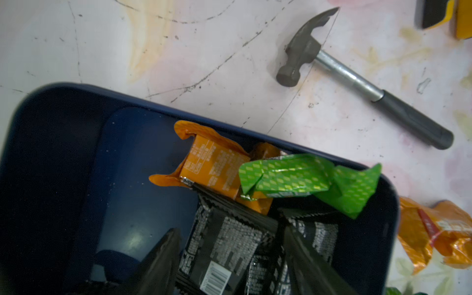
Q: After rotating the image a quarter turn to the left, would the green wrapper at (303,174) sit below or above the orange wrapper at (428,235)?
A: below
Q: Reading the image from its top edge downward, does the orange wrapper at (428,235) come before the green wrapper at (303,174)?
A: no
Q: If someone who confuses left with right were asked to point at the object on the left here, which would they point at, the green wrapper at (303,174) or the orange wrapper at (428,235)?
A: the orange wrapper
